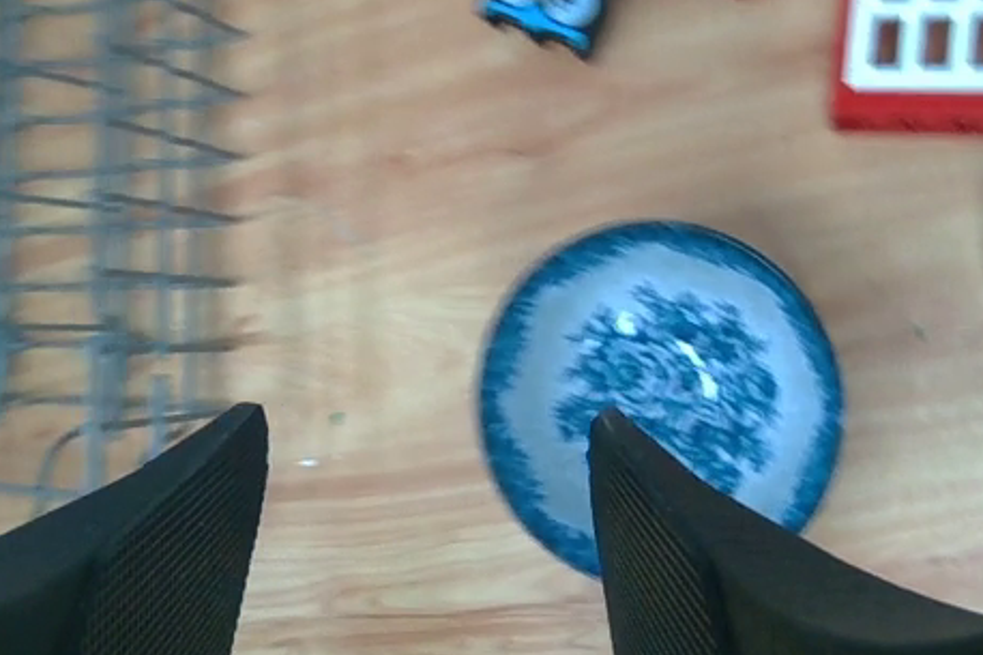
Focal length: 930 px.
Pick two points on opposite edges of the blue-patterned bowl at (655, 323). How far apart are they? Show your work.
Actual span ≈ 11.7 cm
Edges: (481, 428), (831, 349)
Span in pixels = √((831 - 481)² + (428 - 349)²) = 359 px
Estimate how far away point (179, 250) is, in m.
0.445
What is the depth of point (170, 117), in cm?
44.9
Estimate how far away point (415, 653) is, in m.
0.388
